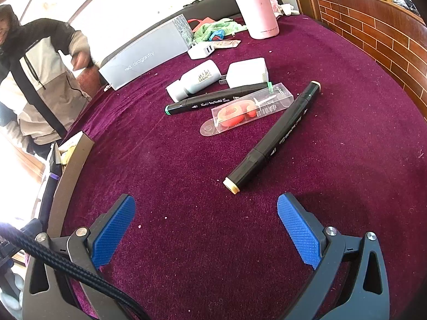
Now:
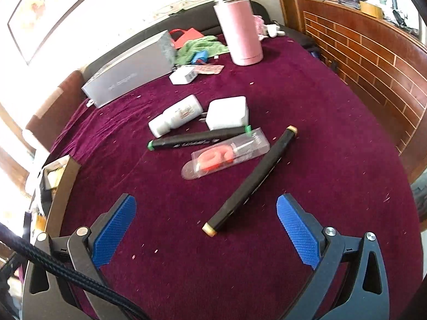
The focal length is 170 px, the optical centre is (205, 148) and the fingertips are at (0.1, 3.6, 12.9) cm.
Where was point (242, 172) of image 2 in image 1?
[266, 124]
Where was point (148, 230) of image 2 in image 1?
[160, 194]
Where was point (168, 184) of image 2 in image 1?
[185, 144]
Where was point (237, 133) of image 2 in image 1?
[259, 88]
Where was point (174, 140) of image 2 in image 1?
[192, 101]
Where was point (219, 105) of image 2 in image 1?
[238, 66]
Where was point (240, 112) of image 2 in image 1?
[260, 71]
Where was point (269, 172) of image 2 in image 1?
[296, 122]
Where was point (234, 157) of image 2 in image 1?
[256, 109]
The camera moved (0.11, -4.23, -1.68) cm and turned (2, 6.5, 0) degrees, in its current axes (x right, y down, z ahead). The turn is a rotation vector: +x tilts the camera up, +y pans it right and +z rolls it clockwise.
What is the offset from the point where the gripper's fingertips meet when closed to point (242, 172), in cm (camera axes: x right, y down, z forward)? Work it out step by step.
Match in image 1: (266, 124)
Lens distortion: small
With the camera's turn undone = (266, 124) rotated by (-2, -6.5, 0) degrees = (245, 131)
Parallax in y = 131 - 172 = -41 px
Pixels from centre = 131 - 148 = -17 px
Depth = (focal length × move down - pixels from centre × move ahead) / parallax = (170 × (-4.23) - (-17) × (-1.68)) / (-41) = (-719.1 - 28.56) / (-41) = -747.66 / (-41) = 18.2 cm
Right of the camera ≈ 4.1 cm
Down from the camera ≈ 2.7 cm
Offset = (right, down, depth) - fingertips = (4.1, 2.7, 18.2) - (0.1, 3.6, 12.9) = (4.0, -0.9, 5.3) cm
Between the fingers? no
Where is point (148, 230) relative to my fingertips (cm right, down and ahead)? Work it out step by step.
Match in image 1: (160, 194)
Lens distortion: too large to triangulate
Depth by eye ≈ 17.1 cm
Right of the camera ≈ -6.5 cm
Down from the camera ≈ 9.6 cm
Offset = (right, down, depth) - fingertips = (-6.5, 9.6, 17.1) - (0.1, 3.6, 12.9) = (-6.6, 6.0, 4.2) cm
Between the fingers? no
